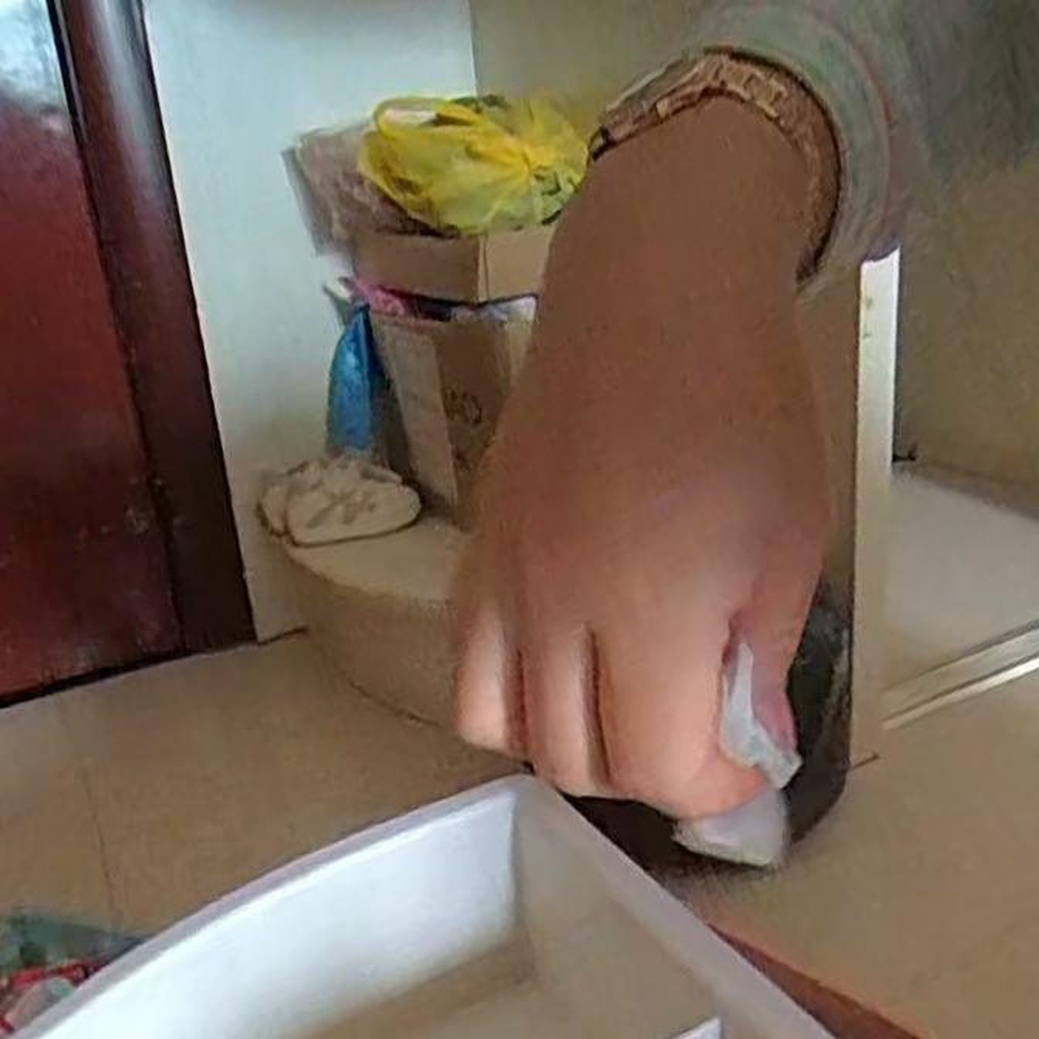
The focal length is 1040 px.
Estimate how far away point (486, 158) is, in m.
0.90
